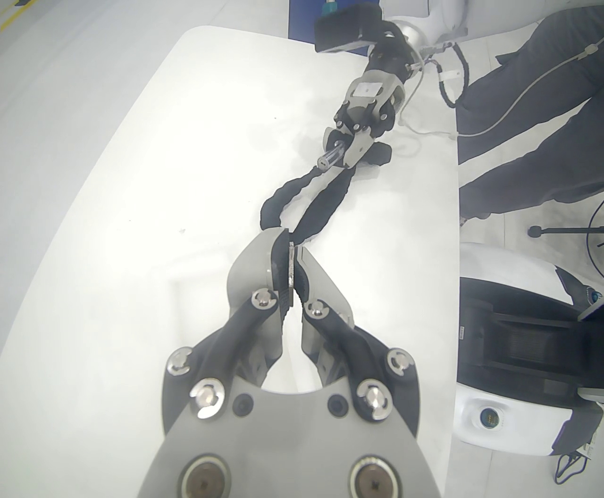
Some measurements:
the point at <406, 229> depth estimate: 34.6 centimetres
3D dist the point at <466, 104> to the point at <312, 103>: 55.4 centimetres
Distance (the point at <321, 366>, the point at <51, 151>): 167.1 centimetres
more distant: the point at <51, 151> or the point at <321, 366>: the point at <51, 151>
more distant: the point at <121, 45> or the point at <312, 103>: the point at <121, 45>
the point at <203, 199> depth from viewpoint: 34.2 centimetres
